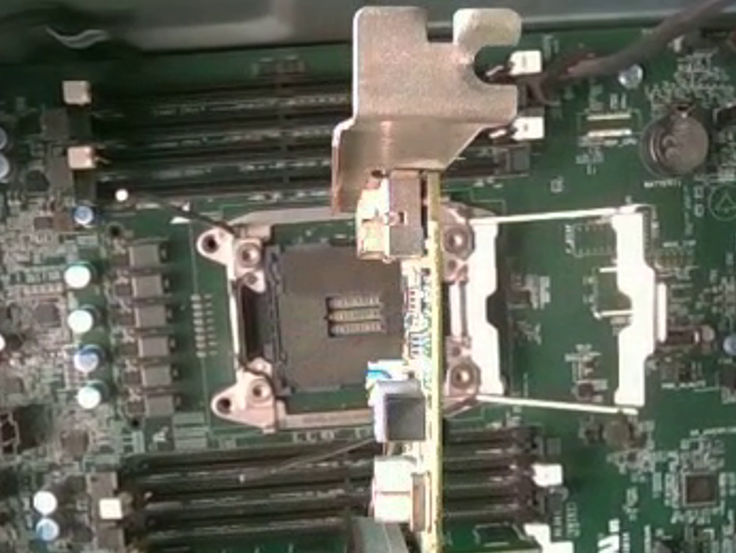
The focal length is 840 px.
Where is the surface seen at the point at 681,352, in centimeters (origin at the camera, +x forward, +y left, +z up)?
(29.8, -11.1, -2.7)

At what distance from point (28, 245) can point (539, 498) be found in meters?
0.195

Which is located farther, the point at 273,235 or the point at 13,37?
the point at 273,235

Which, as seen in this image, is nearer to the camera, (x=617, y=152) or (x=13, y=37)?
(x=13, y=37)

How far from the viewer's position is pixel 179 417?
289 millimetres

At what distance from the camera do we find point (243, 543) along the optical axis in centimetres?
28.3

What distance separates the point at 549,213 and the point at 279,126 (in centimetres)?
9.6

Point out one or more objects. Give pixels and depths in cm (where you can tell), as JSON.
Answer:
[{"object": "CPU socket", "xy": [305, 309], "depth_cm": 28.8}, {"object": "silver metal bracket", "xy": [413, 111], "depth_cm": 14.3}, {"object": "gpu", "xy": [405, 420]}, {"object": "motherboard", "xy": [624, 479], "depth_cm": 30.0}]

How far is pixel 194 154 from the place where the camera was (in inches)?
11.17

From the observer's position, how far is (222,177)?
0.935 feet

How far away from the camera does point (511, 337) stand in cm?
29.4

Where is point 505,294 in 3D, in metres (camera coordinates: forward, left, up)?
(0.293, -0.047, -0.007)

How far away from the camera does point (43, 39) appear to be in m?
0.264

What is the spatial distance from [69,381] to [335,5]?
15.2 centimetres

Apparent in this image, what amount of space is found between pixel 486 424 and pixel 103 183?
0.155 metres

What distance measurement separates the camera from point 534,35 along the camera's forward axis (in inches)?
11.36

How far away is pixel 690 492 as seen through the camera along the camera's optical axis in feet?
0.989
